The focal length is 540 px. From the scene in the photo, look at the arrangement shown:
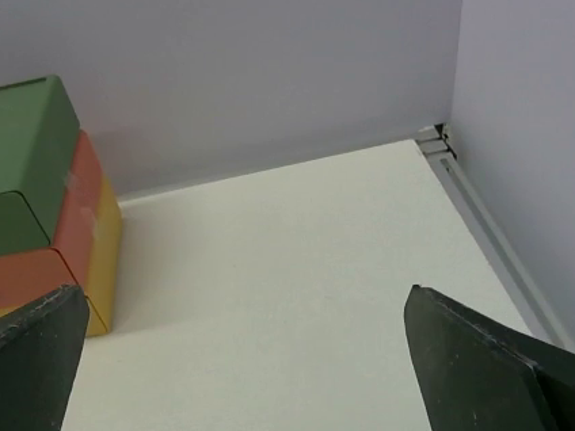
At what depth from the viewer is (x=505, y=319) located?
545 mm

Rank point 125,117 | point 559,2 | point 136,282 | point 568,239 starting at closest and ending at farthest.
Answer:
point 559,2 < point 568,239 < point 136,282 < point 125,117

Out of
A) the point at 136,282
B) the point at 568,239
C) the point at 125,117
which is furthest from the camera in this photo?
the point at 125,117

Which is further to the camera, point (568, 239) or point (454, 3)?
point (454, 3)

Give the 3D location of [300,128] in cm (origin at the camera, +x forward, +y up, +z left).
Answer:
(75.9, 12.3, -1.7)

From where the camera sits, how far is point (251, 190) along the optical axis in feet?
2.400

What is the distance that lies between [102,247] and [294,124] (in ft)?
1.034

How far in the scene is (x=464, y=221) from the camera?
0.647 metres

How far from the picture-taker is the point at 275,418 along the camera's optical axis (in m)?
0.492

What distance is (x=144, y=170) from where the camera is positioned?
29.95 inches

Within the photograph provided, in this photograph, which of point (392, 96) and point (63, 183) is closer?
point (63, 183)

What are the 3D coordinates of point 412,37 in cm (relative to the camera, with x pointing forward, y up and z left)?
(69.2, 22.6, -15.7)

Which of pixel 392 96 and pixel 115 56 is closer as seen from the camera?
pixel 115 56

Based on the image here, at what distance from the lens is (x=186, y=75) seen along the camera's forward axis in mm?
672

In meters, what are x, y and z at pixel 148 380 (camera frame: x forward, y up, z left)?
(0.534, -0.169, 0.142)

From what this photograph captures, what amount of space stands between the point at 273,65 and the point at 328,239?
0.232 meters

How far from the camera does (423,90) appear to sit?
750mm

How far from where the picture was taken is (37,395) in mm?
111

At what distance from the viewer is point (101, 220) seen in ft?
2.034

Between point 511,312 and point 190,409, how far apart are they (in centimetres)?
33.3

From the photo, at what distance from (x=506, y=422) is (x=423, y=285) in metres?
0.504

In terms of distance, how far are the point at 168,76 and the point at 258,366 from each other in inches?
14.75

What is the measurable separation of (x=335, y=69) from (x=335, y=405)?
422 millimetres
